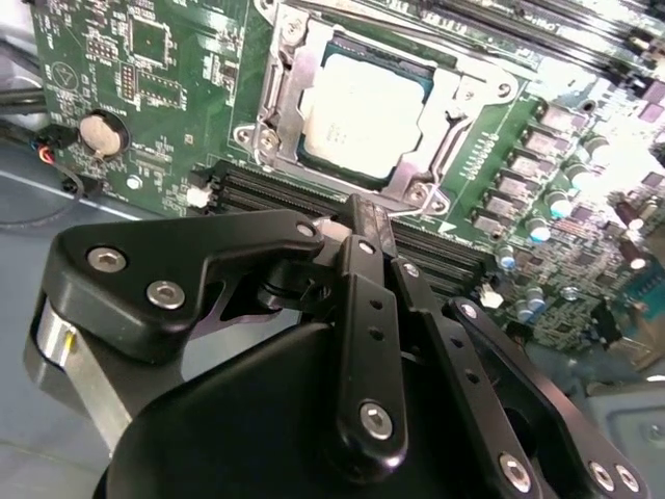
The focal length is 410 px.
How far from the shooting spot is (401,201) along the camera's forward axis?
18.8 centimetres

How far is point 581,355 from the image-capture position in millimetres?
233

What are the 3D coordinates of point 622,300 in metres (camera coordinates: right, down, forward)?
(0.147, 0.028, 0.206)

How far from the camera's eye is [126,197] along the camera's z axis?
22.2 cm

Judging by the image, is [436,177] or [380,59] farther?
[436,177]

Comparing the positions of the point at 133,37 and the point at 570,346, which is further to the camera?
the point at 570,346

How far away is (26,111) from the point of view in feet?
0.692

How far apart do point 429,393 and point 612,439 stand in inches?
5.25

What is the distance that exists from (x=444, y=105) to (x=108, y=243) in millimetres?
129

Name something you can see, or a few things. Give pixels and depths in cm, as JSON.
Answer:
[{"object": "green motherboard", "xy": [136, 73], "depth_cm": 17.8}, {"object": "cpu", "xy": [358, 109], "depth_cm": 16.2}, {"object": "black metal-framed socket", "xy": [286, 79], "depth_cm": 16.2}]

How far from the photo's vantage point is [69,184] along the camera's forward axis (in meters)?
0.212

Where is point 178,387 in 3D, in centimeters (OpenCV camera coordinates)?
(-2.5, 2.3, 6.6)

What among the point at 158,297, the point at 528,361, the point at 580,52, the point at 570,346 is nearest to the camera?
the point at 158,297

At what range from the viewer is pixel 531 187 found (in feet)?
0.583

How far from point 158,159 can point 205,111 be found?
39 mm

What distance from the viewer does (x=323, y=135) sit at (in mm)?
172

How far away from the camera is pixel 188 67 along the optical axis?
17.2 centimetres

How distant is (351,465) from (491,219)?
0.486 ft
